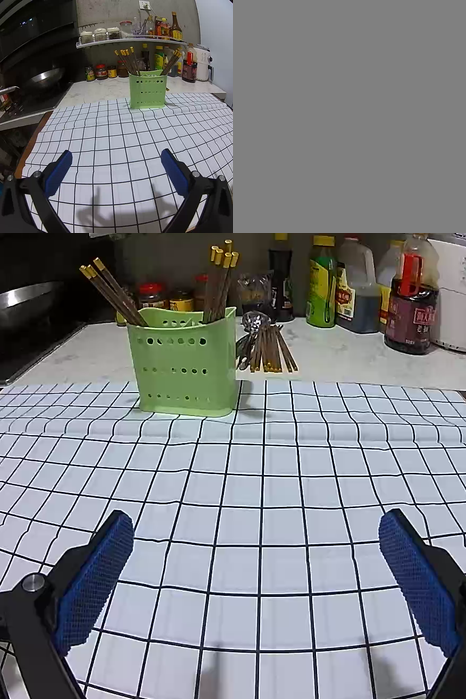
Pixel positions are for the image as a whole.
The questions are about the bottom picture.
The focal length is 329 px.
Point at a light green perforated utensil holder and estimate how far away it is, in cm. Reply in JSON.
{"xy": [186, 364], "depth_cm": 40.7}
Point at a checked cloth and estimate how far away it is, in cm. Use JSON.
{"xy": [251, 486], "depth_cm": 33.2}
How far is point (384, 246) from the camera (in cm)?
71.0
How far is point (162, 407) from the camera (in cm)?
44.7
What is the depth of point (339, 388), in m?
0.518
